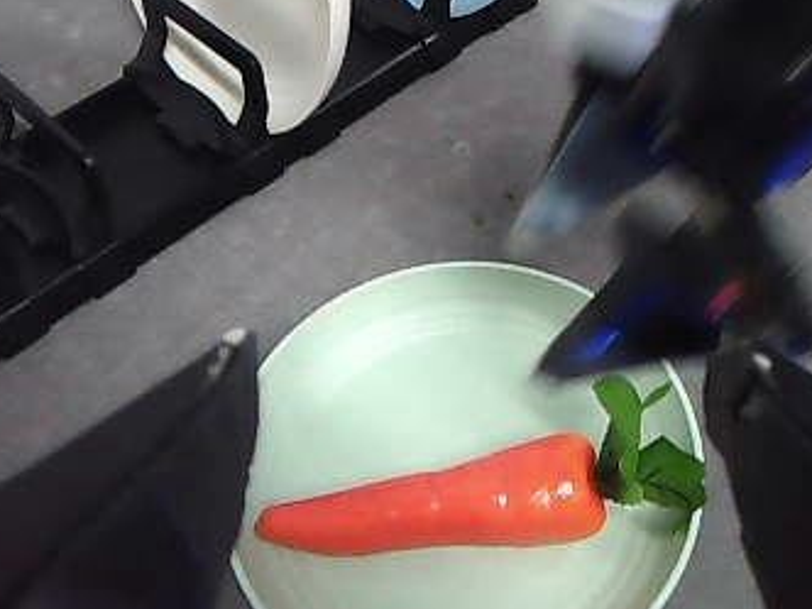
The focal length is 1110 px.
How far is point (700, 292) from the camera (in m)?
0.35
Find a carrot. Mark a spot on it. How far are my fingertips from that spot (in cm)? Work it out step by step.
Where the fingertips would meet: at (487, 365), depth ≈ 13.3 cm
Carrot: at (536, 492), depth ≈ 45.2 cm
Forward = object depth − fingertip depth = 45.2 − 13.3 = 31.9 cm
Right of the fingertips ≈ 2.0 cm
Down from the fingertips ≈ 11.6 cm
Distance = √(forward² + right² + down²) = √(31.9² + 2.0² + 11.6²) = 34.0 cm
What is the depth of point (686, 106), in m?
0.32
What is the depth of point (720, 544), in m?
0.46
